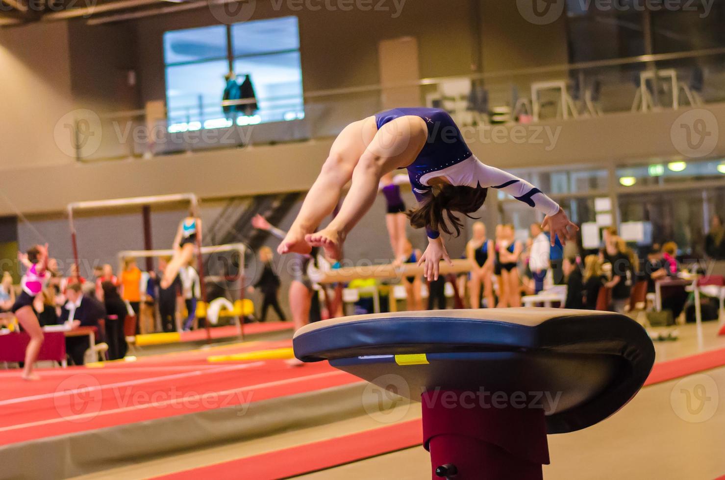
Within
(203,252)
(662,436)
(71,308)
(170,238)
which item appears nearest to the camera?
(662,436)

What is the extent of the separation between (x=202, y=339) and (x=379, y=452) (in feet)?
19.8

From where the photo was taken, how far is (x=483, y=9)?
1396cm

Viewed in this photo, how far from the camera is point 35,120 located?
14195mm

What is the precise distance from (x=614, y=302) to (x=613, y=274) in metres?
0.52

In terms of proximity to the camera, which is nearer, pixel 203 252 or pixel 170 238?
pixel 203 252

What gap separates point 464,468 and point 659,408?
8.29 feet

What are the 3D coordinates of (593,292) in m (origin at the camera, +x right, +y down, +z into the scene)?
(2.61, 0.60, 8.20)

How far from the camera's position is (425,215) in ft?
9.41

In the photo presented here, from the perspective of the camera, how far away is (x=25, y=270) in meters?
14.2

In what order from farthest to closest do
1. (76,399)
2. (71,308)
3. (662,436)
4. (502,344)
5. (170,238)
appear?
(170,238) > (71,308) > (76,399) > (662,436) > (502,344)

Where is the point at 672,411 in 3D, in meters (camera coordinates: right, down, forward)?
(1.70, 0.94, 3.97)

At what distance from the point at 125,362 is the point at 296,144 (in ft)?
20.8

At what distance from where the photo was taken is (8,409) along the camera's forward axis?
4.03 meters

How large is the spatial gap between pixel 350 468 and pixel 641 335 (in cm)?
154

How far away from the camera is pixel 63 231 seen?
14047mm

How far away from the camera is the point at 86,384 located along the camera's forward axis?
500 cm

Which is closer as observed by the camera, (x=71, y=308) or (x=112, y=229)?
(x=71, y=308)

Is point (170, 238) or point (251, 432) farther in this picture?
point (170, 238)

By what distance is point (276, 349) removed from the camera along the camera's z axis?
6449mm

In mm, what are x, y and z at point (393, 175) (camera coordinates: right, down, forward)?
(289, -603, 6785)

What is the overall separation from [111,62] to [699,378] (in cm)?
1351

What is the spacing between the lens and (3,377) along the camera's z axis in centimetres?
616
